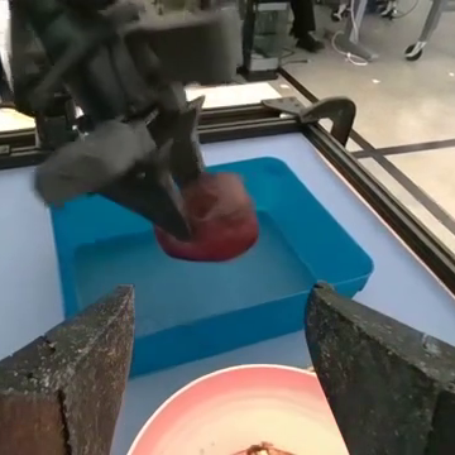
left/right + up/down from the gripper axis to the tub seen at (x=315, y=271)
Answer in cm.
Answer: right by 12.6 cm, down by 12.5 cm
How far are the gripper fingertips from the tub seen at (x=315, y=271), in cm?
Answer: 32.3 cm
